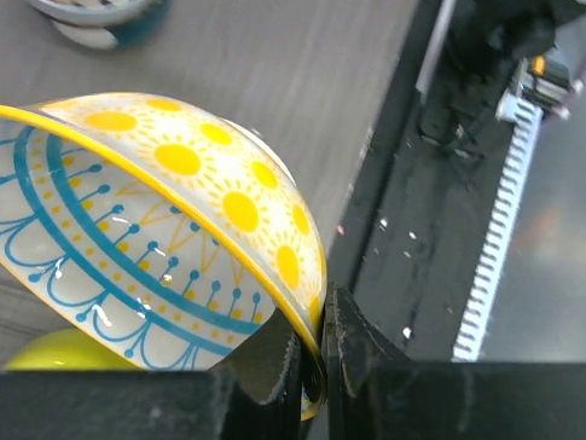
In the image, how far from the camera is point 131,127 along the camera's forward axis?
0.326ft

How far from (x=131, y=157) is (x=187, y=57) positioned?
366 millimetres

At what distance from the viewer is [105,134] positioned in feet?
0.309

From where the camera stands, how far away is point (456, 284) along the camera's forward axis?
0.420 meters

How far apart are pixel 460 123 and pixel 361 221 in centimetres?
13.2

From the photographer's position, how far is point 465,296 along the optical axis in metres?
0.420

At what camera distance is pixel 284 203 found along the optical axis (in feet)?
0.374

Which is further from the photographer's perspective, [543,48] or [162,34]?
[162,34]

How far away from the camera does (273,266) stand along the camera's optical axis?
3.92 inches

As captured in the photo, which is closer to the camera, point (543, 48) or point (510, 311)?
point (543, 48)

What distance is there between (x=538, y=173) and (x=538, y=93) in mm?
80

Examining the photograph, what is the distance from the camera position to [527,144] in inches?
17.60

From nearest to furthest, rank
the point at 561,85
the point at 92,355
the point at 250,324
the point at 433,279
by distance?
the point at 250,324
the point at 92,355
the point at 433,279
the point at 561,85

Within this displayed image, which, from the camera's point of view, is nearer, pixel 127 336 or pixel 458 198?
pixel 127 336

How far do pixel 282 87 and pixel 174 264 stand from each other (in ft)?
0.964

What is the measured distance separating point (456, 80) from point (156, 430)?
0.462 m

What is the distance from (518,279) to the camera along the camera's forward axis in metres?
0.429

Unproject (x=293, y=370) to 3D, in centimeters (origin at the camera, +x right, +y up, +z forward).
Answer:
(0.0, -2.7, 8.3)

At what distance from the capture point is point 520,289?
1.402ft

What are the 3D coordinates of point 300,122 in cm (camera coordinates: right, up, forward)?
(0.7, 8.7, 42.9)

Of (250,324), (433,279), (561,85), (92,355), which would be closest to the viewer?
(250,324)

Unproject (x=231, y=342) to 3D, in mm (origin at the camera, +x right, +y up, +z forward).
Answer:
(-22, -43, 168)

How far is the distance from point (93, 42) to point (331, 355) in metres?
0.373
